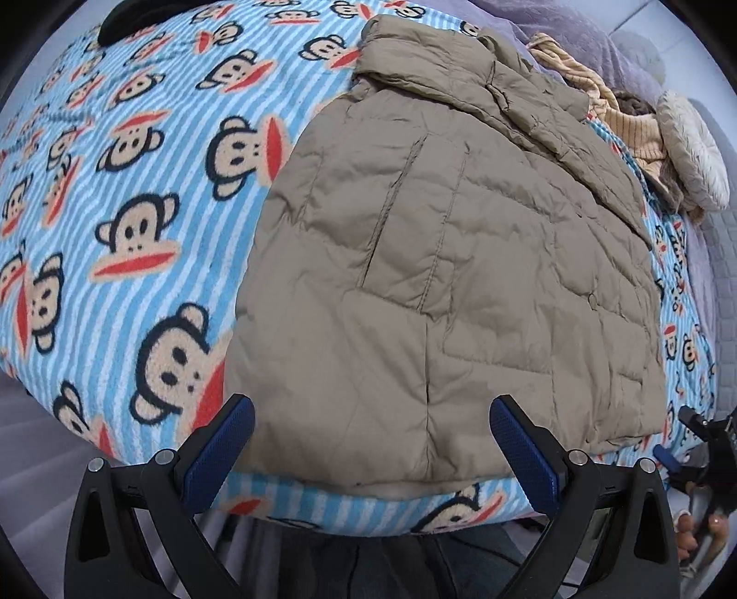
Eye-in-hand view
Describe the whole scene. A tan padded garment is spread out on a blue-and-white striped blanket covered in cartoon monkey faces. Black gripper fingers with blue inner pads reach in from the bottom, and part of another black device with a hand near it shows at the right edge. Other soft fabrics, including a ribbed tan one, are bunched up at the top right.
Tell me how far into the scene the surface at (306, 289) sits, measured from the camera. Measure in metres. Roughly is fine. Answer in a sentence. The z-distance from the camera to the surface at (306, 289) is 0.15 m.
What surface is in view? It is a soft blue-and-white striped blanket printed with cartoon monkey faces.
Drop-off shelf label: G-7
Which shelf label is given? The shelf label is G-7.
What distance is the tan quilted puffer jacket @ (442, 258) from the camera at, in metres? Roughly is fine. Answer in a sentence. Measured from the camera, the tan quilted puffer jacket @ (442, 258) is 0.17 m away.
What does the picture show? A tan padded garment lies on a striped, monkey-print blanket, with black gripper fingers at the bottom of the view.
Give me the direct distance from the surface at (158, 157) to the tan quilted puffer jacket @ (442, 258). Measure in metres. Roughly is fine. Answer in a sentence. A straight line from the surface at (158, 157) to the tan quilted puffer jacket @ (442, 258) would be 0.24 m long.
